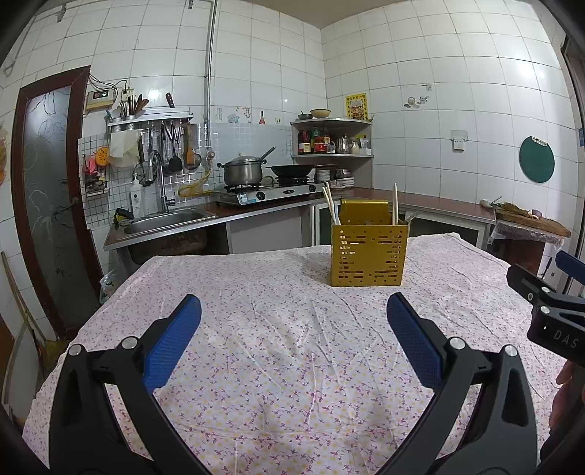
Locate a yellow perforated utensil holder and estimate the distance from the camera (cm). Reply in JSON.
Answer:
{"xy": [368, 252], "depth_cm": 42.5}

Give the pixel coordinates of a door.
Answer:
(48,190)

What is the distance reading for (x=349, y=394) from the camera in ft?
0.679

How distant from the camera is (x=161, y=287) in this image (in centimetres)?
43.6

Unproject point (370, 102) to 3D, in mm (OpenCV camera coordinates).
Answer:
(747, -1250, 1811)

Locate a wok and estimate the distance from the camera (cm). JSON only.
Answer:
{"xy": [293, 170], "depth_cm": 156.3}

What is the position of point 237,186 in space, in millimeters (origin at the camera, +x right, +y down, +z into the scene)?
(-334, -287, 1348)

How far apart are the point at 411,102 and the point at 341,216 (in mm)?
1755

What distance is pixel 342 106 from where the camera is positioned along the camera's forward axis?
6.721 ft

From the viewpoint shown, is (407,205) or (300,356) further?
(407,205)

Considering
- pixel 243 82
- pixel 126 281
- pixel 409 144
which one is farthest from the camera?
pixel 409 144

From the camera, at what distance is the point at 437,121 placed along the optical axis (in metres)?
1.393

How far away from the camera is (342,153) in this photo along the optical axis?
1892 mm

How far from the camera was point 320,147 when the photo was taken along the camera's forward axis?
1.901 meters

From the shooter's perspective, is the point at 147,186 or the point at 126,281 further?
the point at 147,186

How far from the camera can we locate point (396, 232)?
40.8 centimetres

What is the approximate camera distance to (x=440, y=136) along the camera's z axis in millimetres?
1423

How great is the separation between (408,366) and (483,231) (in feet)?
3.722

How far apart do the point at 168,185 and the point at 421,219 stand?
1.620m

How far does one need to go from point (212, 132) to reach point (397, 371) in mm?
1719

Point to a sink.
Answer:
(166, 221)

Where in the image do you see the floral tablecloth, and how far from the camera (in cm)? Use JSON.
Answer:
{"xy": [278, 329], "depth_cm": 33.2}

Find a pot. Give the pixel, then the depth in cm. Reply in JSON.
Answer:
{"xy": [243, 172], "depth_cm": 130.9}
